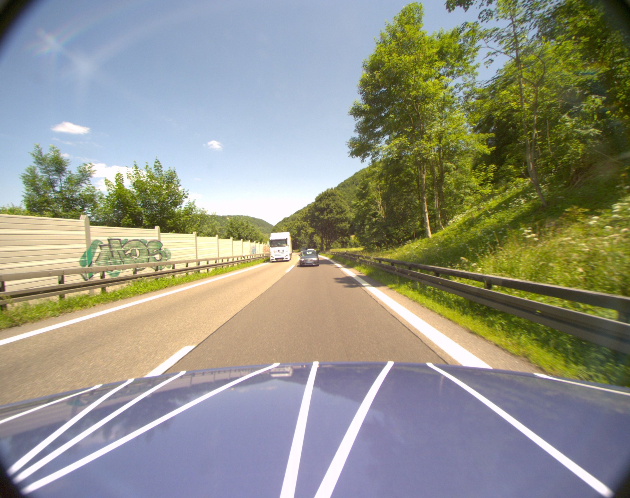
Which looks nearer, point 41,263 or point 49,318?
point 49,318

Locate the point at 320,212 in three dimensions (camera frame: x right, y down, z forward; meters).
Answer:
(0.93, -8.81, 50.62)

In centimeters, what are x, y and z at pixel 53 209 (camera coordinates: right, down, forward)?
(-1213, -194, 1020)

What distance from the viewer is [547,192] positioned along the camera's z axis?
406 inches

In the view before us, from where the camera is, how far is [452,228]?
18.9 metres

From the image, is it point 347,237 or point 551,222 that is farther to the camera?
point 347,237

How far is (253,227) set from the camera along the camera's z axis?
39815 millimetres

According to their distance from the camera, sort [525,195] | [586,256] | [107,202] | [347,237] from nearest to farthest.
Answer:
[586,256], [525,195], [107,202], [347,237]

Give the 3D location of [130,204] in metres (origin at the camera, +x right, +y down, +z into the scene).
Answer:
(-11.84, -2.98, 14.08)

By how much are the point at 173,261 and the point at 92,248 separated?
16.7 feet

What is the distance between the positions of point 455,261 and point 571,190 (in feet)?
20.6

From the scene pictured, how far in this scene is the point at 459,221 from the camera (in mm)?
18840

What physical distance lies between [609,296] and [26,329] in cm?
1140

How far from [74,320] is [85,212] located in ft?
29.9

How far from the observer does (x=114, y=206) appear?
14.4m

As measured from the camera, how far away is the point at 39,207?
1006cm

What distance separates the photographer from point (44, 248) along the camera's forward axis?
24.1ft

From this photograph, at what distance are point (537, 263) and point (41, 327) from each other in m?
11.4

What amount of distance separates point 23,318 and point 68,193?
340 inches

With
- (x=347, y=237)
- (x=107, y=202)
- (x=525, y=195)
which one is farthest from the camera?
(x=347, y=237)

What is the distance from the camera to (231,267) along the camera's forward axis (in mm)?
20863

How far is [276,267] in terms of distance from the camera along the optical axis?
2133 cm

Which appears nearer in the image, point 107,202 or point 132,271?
point 132,271
